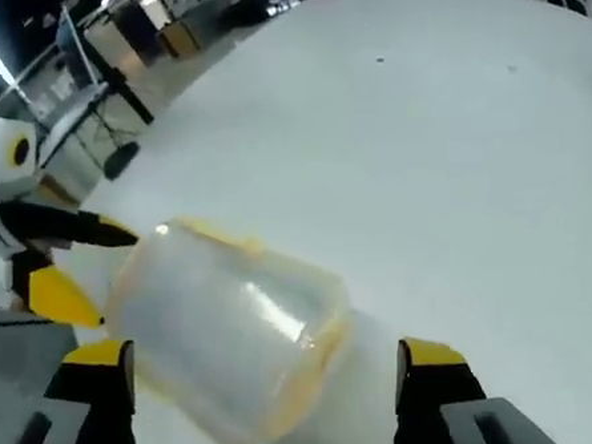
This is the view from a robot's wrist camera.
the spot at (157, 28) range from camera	393.6 centimetres
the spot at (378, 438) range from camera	14.1 centimetres
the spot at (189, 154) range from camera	42.2 centimetres
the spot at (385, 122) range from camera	30.1 centimetres
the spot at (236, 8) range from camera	374.4 centimetres
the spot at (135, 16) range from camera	356.4 centimetres
